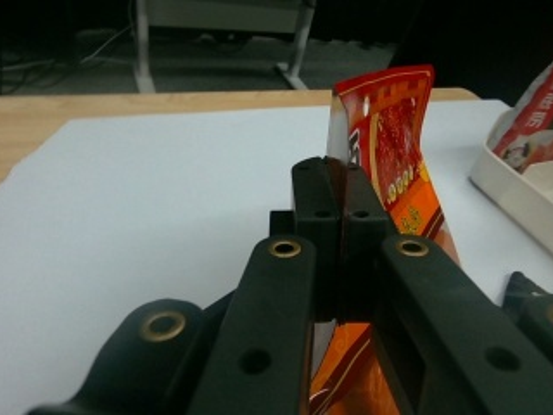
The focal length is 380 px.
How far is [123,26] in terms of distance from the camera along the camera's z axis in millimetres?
1987

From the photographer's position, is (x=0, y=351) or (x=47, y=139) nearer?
(x=0, y=351)

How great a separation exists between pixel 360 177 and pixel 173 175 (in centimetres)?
27.9

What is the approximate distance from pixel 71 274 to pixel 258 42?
2.330m

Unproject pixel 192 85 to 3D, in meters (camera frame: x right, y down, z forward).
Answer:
(-0.394, -0.579, 1.809)

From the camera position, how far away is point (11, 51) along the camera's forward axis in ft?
5.409

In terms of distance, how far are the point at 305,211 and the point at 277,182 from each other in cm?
29.4

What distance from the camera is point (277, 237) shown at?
8.3 cm

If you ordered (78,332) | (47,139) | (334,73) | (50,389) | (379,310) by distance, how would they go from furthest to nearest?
(334,73) → (47,139) → (78,332) → (50,389) → (379,310)

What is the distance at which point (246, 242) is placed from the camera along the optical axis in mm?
320

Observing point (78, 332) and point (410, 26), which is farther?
point (410, 26)

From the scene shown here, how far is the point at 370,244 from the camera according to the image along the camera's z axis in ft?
0.282

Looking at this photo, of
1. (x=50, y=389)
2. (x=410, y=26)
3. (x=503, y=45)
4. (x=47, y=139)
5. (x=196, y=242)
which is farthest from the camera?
(x=410, y=26)

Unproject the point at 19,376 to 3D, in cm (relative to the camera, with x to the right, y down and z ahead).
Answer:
(-14.3, 9.5, 21.8)

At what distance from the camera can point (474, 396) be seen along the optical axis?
0.044 meters

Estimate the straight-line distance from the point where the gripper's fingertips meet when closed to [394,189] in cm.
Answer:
5.9

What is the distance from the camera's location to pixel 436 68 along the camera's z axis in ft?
4.851

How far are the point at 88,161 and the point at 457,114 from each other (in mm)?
540

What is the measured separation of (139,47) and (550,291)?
5.550ft

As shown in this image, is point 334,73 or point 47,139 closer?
point 47,139

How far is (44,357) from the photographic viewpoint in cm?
22.7

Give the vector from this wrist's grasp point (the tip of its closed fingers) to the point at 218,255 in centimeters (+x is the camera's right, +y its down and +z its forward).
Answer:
(-5.8, 4.3, 19.8)

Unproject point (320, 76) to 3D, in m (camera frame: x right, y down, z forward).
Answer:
(0.256, -0.750, 2.143)

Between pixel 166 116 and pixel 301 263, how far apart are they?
391 millimetres

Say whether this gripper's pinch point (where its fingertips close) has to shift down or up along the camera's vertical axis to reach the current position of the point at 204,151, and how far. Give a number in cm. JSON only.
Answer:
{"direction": "up", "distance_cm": 5.4}

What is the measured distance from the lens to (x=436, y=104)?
2.002ft

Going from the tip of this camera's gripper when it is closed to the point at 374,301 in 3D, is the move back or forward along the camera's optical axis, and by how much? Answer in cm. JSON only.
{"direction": "back", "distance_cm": 2.0}
